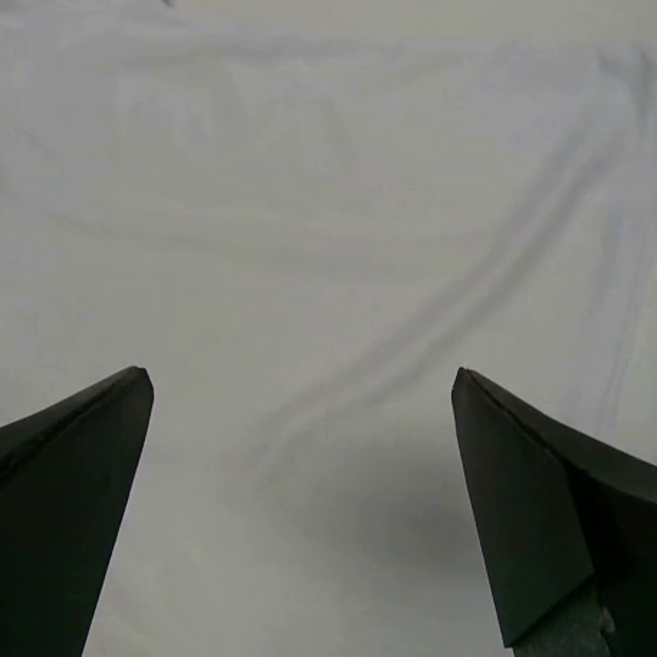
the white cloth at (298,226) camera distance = 367 mm
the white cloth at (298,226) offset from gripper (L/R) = Left 13 mm
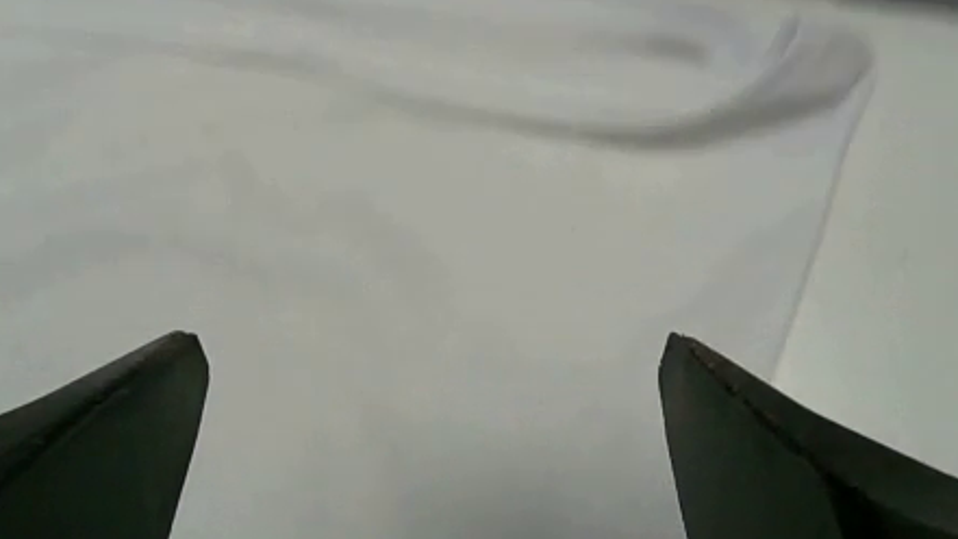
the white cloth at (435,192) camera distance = 306 mm
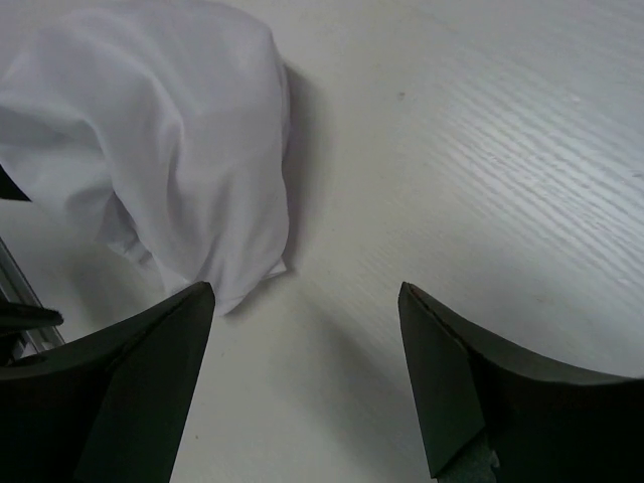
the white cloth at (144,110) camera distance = 178 mm
